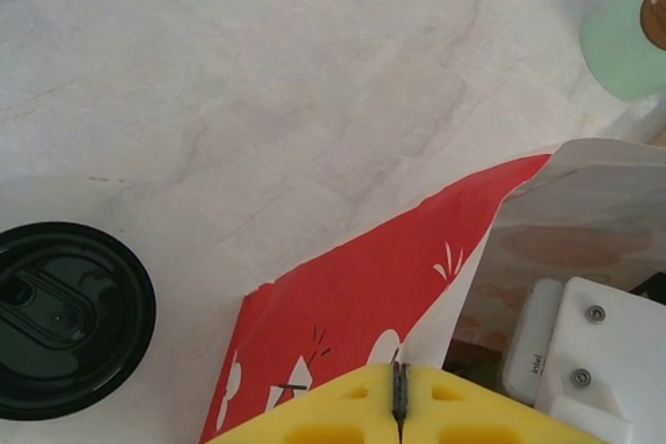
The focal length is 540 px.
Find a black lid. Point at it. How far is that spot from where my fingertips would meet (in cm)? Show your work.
Where the fingertips would meet: pixel (402, 396), depth ≈ 9.3 cm
Black lid: pixel (61, 294), depth ≈ 26.4 cm
Ahead = object depth - fingertip depth = 26.4 - 9.3 = 17.1 cm
Right of the fingertips ≈ -16.8 cm
Down from the fingertips ≈ 1.5 cm
Straight-line distance = √(ahead² + right² + down²) = √(17.1² + (-16.8)² + 1.5²) = 24.0 cm
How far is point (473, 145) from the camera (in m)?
0.435
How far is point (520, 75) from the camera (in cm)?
48.2
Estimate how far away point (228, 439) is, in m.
0.067
